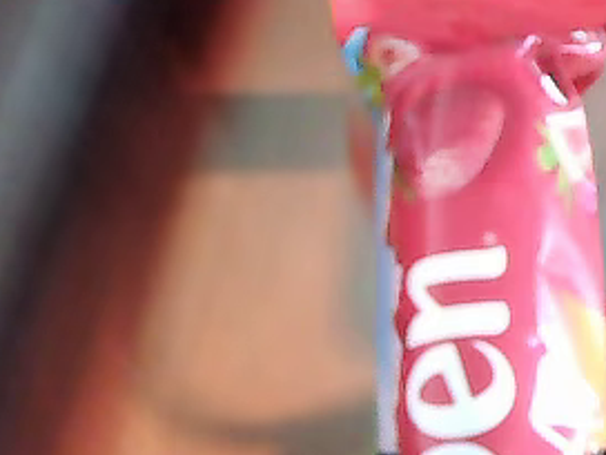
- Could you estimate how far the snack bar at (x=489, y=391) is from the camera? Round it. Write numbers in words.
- twelve centimetres
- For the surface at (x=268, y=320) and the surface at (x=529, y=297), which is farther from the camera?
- the surface at (x=268, y=320)
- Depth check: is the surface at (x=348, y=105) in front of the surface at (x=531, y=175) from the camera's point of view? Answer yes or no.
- no
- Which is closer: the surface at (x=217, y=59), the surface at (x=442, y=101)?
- the surface at (x=442, y=101)
